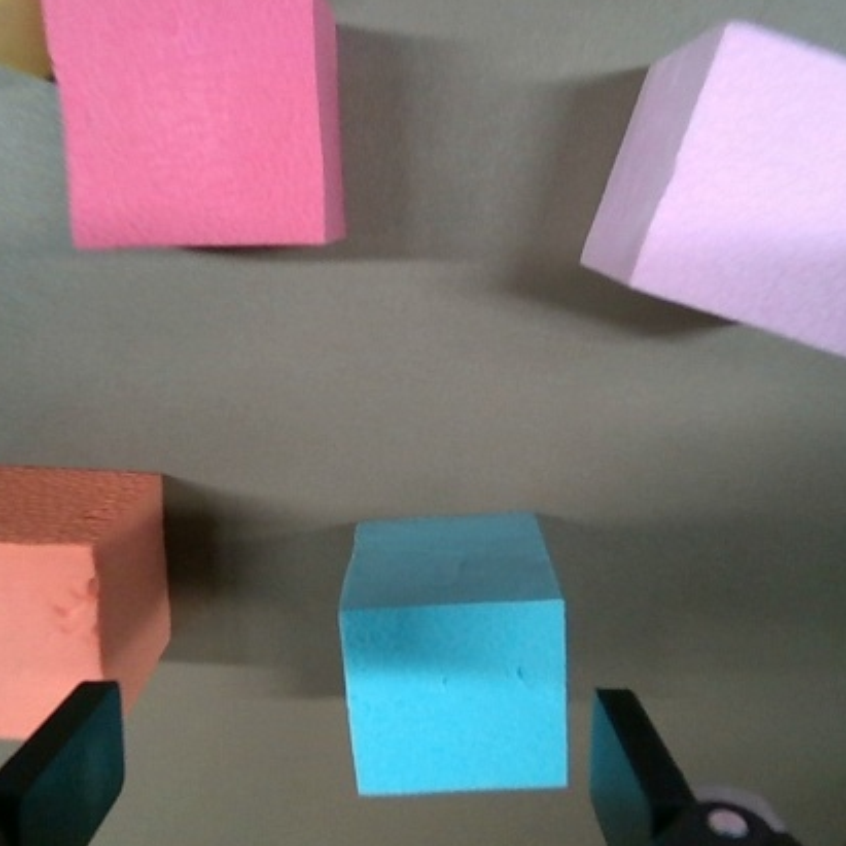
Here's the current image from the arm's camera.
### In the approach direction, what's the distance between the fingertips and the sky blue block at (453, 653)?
about 0.046 m

